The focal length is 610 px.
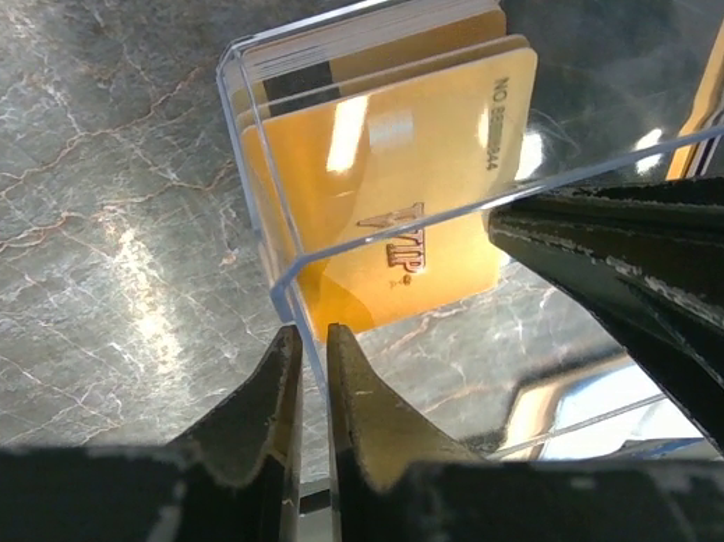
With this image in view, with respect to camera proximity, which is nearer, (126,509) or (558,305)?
(126,509)

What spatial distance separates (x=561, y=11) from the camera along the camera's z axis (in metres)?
0.137

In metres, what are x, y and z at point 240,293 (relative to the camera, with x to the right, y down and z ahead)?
(-0.035, 0.006, 0.173)

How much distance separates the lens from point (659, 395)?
310 millimetres

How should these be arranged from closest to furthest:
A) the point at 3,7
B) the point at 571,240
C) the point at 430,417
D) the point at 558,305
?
the point at 3,7
the point at 571,240
the point at 558,305
the point at 430,417

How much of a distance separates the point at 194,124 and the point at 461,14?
59 mm

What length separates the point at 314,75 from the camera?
11.1 centimetres

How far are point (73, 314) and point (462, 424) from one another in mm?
192

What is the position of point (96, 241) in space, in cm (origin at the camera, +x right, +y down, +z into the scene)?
(-6.5, -0.7, 14.3)

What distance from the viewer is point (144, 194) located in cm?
13.7

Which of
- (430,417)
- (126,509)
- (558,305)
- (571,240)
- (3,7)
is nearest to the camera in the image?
(126,509)

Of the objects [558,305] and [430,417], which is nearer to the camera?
[558,305]

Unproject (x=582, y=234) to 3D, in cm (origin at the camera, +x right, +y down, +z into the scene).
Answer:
(4.4, -0.7, 12.3)

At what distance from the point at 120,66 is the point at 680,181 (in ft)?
0.354

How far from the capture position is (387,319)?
0.165m

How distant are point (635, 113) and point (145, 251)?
0.137 metres

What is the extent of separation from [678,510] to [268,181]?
99 millimetres

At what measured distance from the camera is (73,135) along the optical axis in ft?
0.397

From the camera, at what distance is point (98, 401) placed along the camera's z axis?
0.190 meters

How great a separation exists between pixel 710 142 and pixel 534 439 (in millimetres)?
177

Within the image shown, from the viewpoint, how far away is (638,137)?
0.177m

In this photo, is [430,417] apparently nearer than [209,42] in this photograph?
No

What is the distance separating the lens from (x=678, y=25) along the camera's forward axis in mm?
151
